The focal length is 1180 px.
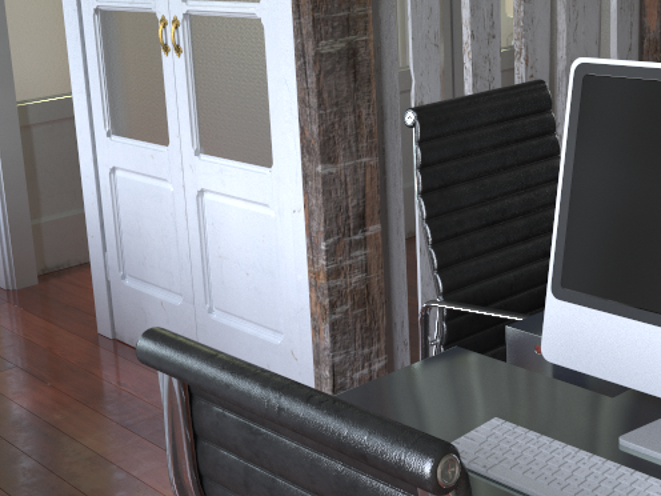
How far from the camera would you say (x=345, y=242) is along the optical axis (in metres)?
2.70

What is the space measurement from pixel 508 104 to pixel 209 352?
1.52 metres

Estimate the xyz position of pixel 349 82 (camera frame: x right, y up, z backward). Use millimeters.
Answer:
(43, 369, -2617)

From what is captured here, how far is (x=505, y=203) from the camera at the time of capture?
253cm

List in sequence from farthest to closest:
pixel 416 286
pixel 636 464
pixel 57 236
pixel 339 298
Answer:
pixel 57 236
pixel 416 286
pixel 339 298
pixel 636 464

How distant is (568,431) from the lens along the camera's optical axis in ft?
5.28

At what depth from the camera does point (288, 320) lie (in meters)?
3.30

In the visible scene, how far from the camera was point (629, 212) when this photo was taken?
60.6 inches

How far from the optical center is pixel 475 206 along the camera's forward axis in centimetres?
248

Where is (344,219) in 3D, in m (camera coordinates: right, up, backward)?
(0.03, 0.07, -2.68)

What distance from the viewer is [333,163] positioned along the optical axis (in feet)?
8.63

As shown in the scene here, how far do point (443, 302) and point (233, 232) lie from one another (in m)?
1.22

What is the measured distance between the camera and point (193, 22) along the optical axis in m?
3.34

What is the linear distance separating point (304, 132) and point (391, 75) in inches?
11.1

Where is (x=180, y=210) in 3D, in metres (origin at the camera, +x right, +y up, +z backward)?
(-0.46, 0.12, -3.59)

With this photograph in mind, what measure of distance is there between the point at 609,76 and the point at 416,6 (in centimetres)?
128

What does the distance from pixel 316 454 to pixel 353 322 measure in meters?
1.66

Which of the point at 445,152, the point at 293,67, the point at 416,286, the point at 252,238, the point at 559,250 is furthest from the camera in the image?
the point at 416,286

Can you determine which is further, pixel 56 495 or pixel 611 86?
pixel 56 495

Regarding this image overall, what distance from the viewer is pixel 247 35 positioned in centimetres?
317

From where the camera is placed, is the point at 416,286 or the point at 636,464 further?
the point at 416,286

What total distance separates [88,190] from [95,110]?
29 centimetres

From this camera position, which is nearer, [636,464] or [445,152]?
[636,464]
